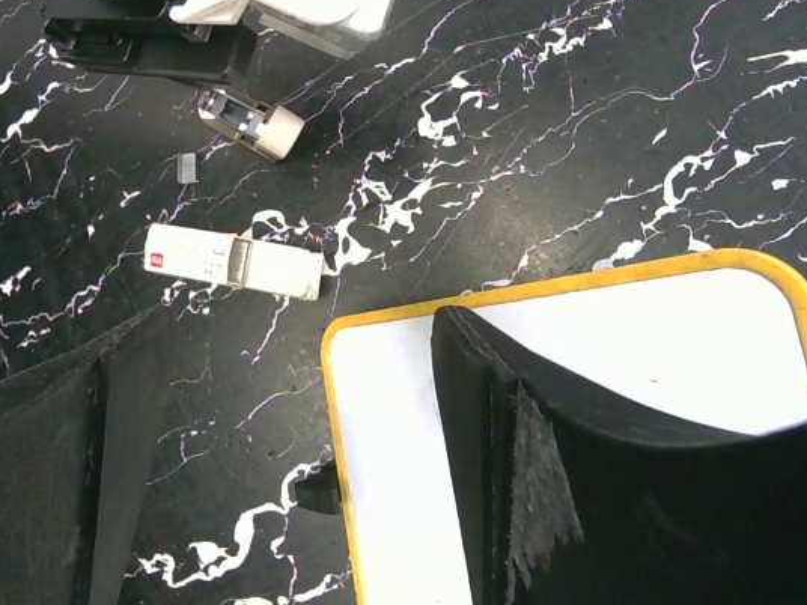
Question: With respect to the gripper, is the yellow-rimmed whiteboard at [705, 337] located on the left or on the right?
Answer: Right.

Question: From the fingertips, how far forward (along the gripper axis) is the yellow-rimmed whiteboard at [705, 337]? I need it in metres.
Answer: Around 0.008 m.

